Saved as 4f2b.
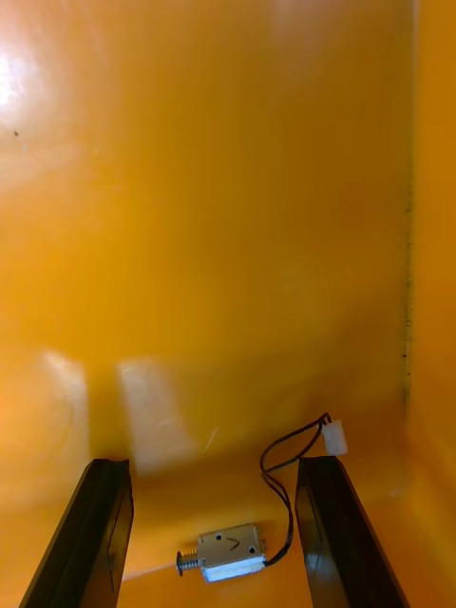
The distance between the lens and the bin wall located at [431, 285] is 0.080 m.
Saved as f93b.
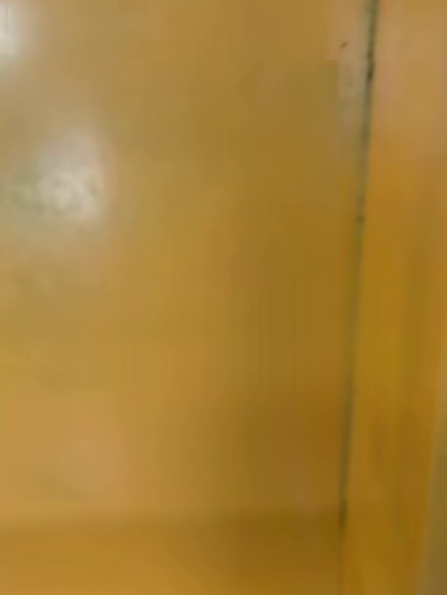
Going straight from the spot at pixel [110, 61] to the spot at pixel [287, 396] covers 0.138 m.
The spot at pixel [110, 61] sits 0.236 m from the camera.
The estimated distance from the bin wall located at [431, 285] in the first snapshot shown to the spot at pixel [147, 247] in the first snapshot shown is 0.061 m.
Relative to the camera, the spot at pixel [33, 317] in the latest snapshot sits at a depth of 0.249 m.
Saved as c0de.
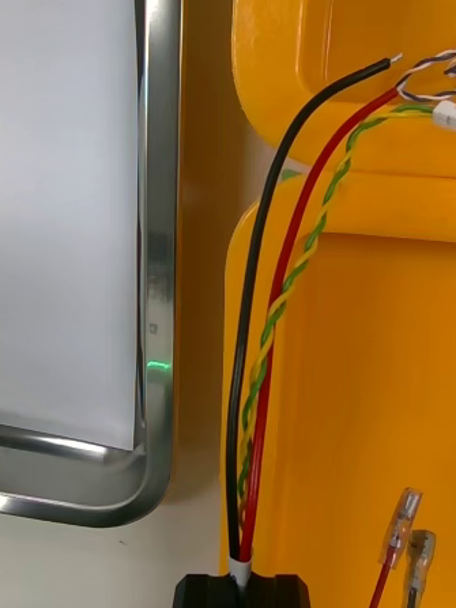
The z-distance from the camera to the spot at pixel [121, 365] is 0.229 m.
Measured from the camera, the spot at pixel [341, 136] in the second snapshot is 0.250 m away.
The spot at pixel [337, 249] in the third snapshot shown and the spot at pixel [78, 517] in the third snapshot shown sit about 0.152 m from each other.
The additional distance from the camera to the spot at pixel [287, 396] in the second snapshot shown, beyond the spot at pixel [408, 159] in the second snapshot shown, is 0.045 m.
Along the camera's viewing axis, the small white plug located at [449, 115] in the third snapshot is 0.117 m out.
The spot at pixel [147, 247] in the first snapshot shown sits 0.072 m from the camera.
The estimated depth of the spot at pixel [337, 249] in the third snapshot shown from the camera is 0.202 m.
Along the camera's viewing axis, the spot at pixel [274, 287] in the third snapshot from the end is 0.081 m out.
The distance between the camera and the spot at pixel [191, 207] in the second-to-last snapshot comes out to 0.248 m.
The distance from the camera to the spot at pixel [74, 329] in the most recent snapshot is 0.229 m.
